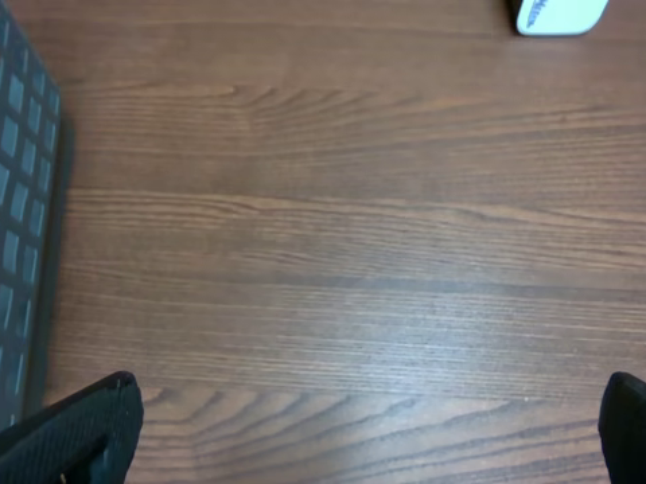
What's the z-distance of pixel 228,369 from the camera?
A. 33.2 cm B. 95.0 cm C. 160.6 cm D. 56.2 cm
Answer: A. 33.2 cm
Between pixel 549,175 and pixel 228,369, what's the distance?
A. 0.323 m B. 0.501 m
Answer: A. 0.323 m
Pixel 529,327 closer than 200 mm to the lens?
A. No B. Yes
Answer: A. No
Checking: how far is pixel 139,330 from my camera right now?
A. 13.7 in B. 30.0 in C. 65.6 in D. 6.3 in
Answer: A. 13.7 in
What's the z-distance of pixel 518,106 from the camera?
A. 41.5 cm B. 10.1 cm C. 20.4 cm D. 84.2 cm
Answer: A. 41.5 cm
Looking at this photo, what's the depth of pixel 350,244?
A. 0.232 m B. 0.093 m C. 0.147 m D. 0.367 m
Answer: D. 0.367 m
